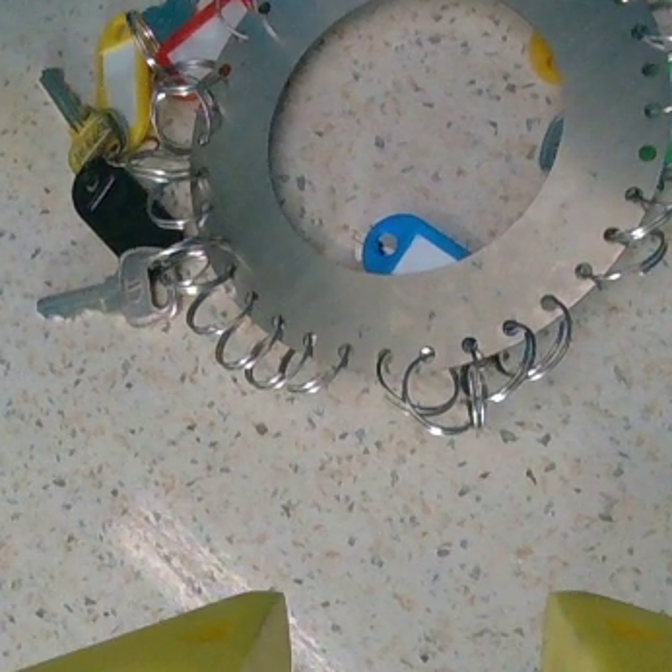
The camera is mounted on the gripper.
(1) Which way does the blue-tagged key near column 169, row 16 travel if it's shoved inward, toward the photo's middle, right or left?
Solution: Right
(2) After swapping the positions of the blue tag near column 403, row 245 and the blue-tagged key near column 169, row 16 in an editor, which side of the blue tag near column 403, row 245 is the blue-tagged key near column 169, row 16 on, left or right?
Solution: Right
